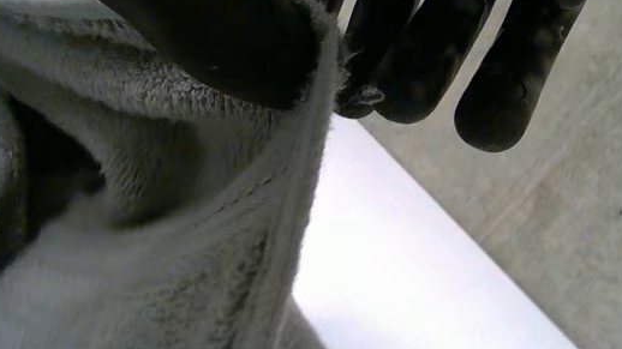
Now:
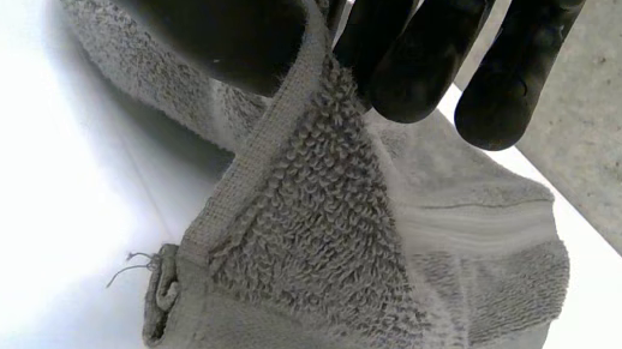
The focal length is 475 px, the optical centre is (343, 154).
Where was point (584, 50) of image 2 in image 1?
[598, 200]
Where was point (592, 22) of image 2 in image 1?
[604, 170]
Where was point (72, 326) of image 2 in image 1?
out of view
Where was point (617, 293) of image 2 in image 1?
out of view
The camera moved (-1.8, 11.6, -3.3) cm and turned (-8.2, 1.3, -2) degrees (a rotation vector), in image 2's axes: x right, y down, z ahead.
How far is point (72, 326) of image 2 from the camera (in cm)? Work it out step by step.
Match in image 1: out of view, so can't triangulate
Depth by eye ~ 16.8 cm
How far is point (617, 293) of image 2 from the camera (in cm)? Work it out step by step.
Match in image 1: out of view, so can't triangulate
Depth by eye ~ 48.9 cm
